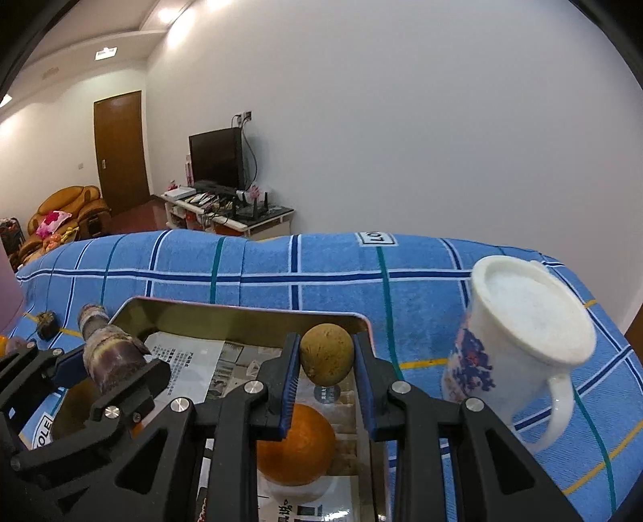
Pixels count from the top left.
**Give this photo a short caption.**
Gripper holding a round brown item over a tray

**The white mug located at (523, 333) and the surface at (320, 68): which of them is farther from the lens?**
the surface at (320, 68)

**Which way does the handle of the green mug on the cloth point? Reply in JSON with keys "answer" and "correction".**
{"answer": null, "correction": "The mug is white with a floral design, not green."}

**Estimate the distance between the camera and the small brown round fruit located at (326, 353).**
0.105 metres

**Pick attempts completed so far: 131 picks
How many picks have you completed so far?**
You have completed 131 picks so far.

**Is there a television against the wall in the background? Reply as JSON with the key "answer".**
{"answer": "yes"}

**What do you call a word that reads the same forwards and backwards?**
A word that reads the same in both directions is called a palindrome.

